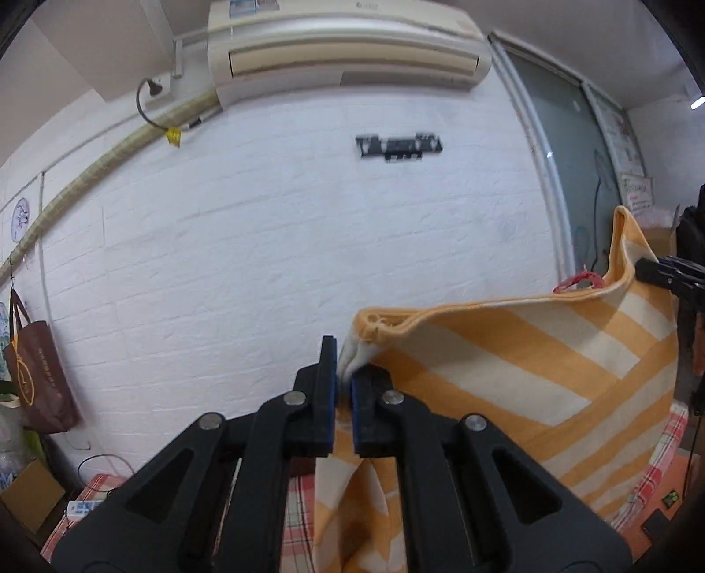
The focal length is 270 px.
The actual distance between the plaid-covered bed located at (300,503) and the spot at (495,194) is close to 104.7 centimetres.
Behind the plaid-covered bed located at (300,503), at a greater camera distance, sits the spot at (532,169), by 24.9 centimetres.
Measured from the camera, the closer of the spot at (517,182) and the spot at (124,201) is the spot at (124,201).
From the spot at (532,169) to the spot at (423,269) it is 62.7 centimetres.
